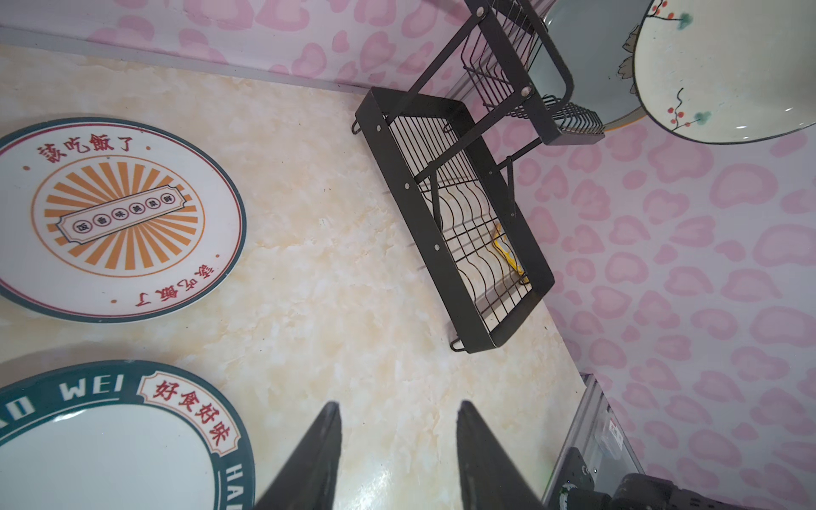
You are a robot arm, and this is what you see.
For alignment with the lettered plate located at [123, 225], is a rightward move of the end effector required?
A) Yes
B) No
B) No
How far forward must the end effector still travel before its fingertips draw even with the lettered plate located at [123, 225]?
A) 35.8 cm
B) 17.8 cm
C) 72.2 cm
B) 17.8 cm
